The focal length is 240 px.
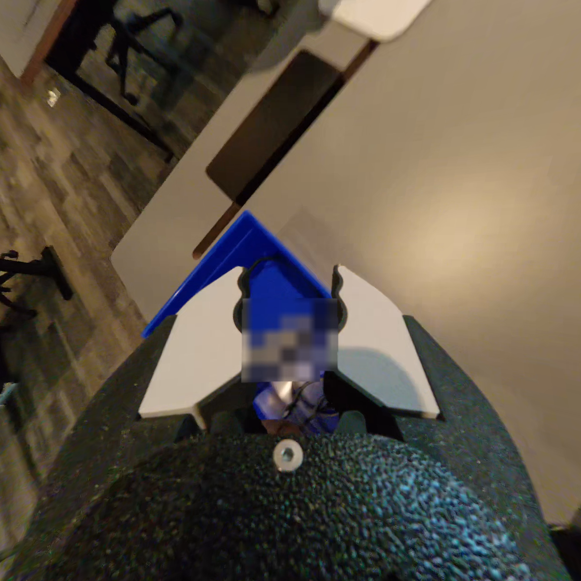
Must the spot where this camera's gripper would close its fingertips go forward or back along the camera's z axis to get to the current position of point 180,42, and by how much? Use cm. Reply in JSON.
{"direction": "forward", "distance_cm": 154.0}

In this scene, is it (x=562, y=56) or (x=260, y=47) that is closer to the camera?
(x=562, y=56)

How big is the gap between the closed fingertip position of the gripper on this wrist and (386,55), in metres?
0.395

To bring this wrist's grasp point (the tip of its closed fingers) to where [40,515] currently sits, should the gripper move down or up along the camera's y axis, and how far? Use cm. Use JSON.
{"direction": "down", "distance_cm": 5.1}

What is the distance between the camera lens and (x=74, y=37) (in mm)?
1009

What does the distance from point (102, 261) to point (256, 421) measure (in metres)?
1.998

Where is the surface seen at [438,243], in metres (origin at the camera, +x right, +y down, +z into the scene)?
(0.177, -0.057, 0.292)

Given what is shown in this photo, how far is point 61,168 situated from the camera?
2065 millimetres

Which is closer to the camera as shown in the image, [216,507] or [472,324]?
[216,507]

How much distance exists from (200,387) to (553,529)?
0.378 meters

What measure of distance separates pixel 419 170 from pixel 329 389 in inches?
13.04

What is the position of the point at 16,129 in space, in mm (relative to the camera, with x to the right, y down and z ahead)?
(-2723, -1597, 2420)

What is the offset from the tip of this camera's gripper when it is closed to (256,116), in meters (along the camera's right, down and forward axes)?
(-0.056, -0.281, 0.263)

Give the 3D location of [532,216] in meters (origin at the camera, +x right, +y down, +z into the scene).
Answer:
(0.260, -0.080, 0.262)

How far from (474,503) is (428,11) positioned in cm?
51.7

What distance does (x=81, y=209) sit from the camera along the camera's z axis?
1.912m

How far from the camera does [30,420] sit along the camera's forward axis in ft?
6.193

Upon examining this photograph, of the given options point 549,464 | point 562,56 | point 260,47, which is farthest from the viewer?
point 260,47

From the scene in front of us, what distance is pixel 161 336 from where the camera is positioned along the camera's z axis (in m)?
0.083

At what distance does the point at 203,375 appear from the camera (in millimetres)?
71

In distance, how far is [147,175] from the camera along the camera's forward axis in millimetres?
1680

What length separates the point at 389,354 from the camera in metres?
0.078

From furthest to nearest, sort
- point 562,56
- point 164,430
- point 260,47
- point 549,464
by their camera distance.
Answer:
point 260,47 → point 562,56 → point 549,464 → point 164,430

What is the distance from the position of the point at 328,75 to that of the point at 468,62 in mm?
180

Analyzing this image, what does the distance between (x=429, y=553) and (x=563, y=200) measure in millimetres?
365

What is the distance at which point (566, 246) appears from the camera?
0.250 meters
